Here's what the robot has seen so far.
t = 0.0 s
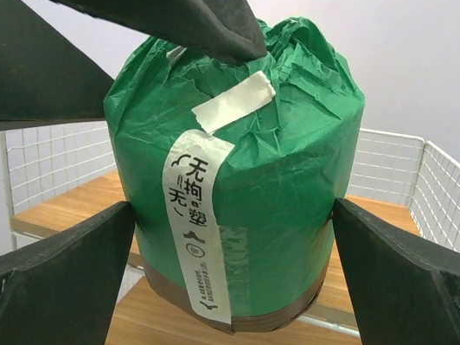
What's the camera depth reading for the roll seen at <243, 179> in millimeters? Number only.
99
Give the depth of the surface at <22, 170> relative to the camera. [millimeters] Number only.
243
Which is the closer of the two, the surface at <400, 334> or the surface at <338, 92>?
surface at <400, 334>
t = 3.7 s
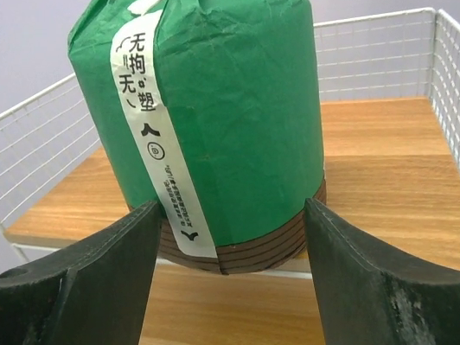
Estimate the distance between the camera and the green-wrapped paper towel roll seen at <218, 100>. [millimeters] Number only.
113
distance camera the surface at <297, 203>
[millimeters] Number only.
145
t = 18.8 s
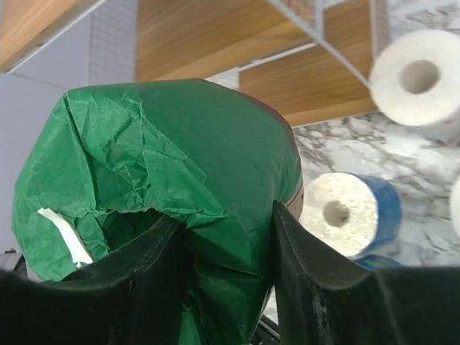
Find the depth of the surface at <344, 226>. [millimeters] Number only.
421
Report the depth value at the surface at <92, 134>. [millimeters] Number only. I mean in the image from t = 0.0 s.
307
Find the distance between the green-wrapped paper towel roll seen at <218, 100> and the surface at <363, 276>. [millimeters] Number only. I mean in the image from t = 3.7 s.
69
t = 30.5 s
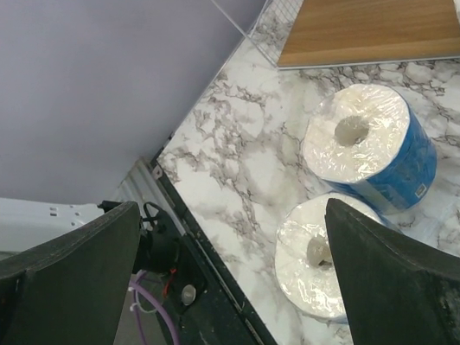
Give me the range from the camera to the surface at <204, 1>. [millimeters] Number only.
676
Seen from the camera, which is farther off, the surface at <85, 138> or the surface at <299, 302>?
surface at <85, 138>
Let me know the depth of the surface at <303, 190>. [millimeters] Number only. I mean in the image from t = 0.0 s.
108
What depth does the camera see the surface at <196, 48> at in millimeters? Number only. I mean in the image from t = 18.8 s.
406
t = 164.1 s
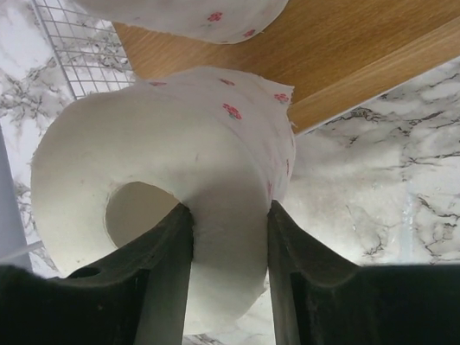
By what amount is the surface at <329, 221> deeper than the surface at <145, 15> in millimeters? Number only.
100
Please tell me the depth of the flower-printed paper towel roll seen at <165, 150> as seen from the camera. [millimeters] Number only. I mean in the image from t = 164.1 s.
123
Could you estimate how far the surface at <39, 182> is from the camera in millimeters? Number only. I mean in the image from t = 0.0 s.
259
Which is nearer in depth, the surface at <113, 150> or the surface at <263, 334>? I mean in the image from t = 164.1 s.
surface at <113, 150>
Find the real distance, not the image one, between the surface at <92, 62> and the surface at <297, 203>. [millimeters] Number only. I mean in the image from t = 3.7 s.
96
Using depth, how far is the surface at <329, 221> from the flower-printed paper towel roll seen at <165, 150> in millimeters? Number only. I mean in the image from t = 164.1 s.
180
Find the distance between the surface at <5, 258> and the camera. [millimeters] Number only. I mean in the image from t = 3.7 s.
448
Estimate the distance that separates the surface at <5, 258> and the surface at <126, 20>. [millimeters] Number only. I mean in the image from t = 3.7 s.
444
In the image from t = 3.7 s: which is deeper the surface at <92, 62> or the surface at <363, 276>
surface at <92, 62>
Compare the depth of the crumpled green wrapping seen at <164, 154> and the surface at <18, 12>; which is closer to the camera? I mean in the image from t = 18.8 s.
crumpled green wrapping seen at <164, 154>
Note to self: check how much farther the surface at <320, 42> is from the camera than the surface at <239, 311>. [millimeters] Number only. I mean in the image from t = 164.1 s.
81
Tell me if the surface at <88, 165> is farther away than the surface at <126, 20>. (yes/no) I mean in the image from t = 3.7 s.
yes
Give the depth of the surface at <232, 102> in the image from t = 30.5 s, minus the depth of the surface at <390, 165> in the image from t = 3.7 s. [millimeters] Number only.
428
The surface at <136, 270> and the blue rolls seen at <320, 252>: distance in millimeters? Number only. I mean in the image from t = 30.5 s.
323
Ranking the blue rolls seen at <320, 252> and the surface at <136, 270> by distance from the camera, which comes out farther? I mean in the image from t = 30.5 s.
surface at <136, 270>
